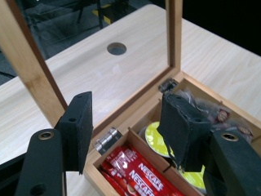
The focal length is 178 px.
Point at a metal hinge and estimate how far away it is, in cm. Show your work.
Position in the image: (108, 138)
Opposite edges: (97, 150), (117, 131)
Span in pixels = √((117 − 97)² + (150 − 131)²) = 28 px
Actual span ≈ 3.6 cm
Depth = focal length × actual span / span in pixels = 178 × 3.6 / 28 = 22.9 cm
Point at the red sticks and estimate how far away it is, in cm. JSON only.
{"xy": [135, 173], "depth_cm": 22.6}
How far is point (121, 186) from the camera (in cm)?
22.8
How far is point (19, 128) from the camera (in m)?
0.318
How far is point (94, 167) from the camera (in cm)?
21.2
